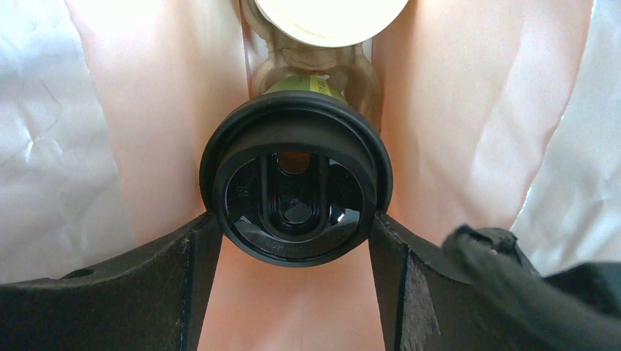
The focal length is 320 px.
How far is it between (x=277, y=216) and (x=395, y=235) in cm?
5.4

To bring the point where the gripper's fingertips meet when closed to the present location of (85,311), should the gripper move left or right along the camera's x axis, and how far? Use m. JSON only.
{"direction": "left", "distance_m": 0.033}

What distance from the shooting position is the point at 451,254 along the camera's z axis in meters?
0.086

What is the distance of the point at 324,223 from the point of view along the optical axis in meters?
0.139

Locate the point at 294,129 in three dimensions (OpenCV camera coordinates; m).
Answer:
(-0.007, -0.019, 0.122)

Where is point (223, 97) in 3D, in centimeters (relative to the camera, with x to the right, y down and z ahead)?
(-5.2, -4.9, 19.0)

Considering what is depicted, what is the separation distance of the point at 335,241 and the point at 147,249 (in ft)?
0.258

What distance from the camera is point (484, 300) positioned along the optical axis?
54mm

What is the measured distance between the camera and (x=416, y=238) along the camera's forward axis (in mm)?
104

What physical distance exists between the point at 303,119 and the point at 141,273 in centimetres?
7.8

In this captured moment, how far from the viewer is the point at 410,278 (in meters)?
0.090

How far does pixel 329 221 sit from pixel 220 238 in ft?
0.167

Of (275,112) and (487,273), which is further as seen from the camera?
(275,112)

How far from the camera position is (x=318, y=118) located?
0.129 metres

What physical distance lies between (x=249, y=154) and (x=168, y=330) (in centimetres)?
6.3

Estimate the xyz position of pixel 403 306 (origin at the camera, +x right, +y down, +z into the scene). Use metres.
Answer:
(0.028, 0.039, 0.097)

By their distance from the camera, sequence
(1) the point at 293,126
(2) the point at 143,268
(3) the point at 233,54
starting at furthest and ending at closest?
(3) the point at 233,54 → (1) the point at 293,126 → (2) the point at 143,268

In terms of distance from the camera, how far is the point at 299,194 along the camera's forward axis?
13.8 cm

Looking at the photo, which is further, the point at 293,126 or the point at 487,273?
the point at 293,126

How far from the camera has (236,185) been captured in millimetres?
132

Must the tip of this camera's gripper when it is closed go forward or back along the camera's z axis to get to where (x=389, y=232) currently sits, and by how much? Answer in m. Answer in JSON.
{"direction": "back", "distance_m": 0.036}

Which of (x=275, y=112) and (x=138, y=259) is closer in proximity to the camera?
(x=138, y=259)

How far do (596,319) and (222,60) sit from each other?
0.621 feet

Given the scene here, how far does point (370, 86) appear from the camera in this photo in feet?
0.660

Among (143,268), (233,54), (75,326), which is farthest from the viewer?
(233,54)

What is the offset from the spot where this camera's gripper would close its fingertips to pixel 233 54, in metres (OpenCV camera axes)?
(-0.038, -0.091, 0.038)

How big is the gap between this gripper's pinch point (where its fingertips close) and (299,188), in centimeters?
1.9
